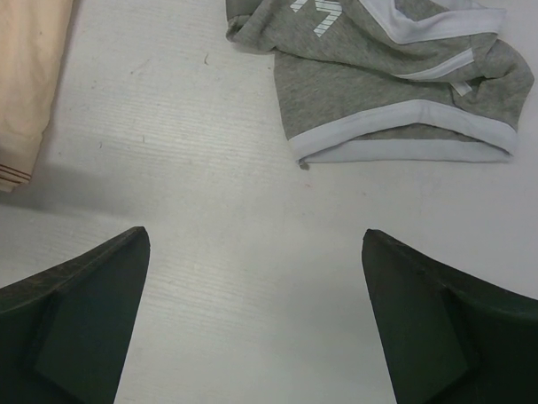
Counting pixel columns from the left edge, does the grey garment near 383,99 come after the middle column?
Yes
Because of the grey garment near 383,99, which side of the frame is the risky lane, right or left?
Right
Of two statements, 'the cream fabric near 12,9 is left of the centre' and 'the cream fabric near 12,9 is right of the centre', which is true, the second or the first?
The first
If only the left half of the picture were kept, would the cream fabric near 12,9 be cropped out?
No
